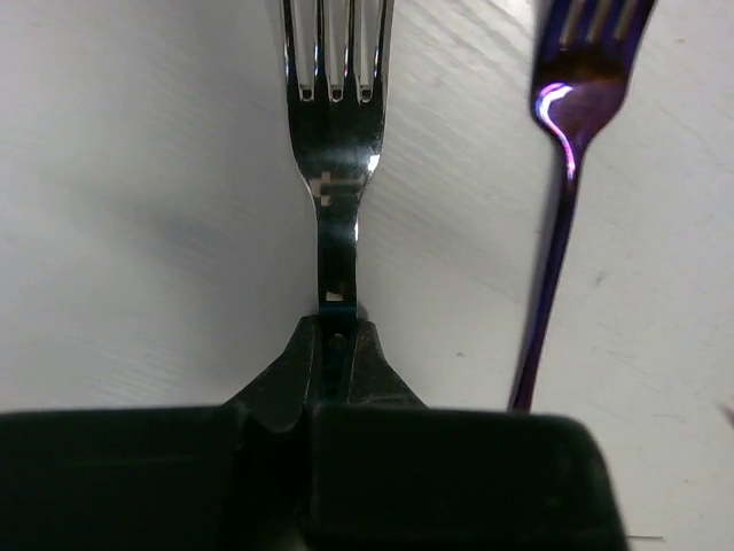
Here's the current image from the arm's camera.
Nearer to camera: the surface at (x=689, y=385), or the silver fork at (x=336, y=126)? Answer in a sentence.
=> That would be the silver fork at (x=336, y=126).
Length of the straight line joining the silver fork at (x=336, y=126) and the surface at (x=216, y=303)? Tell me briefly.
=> Roughly 0.071 m in a straight line.
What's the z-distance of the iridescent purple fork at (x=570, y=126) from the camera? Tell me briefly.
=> Close to 0.114 m.
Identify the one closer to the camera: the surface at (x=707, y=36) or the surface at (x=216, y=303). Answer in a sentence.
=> The closer one is the surface at (x=707, y=36).
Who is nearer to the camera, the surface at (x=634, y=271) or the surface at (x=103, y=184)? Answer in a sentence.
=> That's the surface at (x=103, y=184).
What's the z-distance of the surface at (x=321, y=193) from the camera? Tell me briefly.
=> Roughly 0.120 m.
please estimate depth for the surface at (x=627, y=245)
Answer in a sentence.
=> The camera is 0.138 m from the surface at (x=627, y=245).
